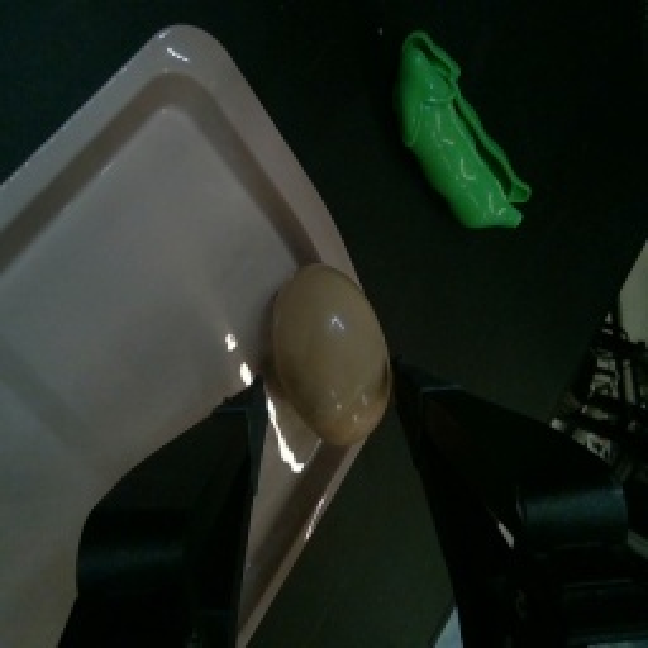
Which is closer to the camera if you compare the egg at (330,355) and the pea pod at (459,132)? The egg is closer to the camera.
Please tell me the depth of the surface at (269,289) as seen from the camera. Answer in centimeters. Around 16.9 cm.
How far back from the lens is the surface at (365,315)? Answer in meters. Roughly 0.153 m from the viewpoint.
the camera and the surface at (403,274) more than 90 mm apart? Yes
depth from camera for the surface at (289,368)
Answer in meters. The depth is 0.151 m.
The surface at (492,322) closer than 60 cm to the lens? Yes
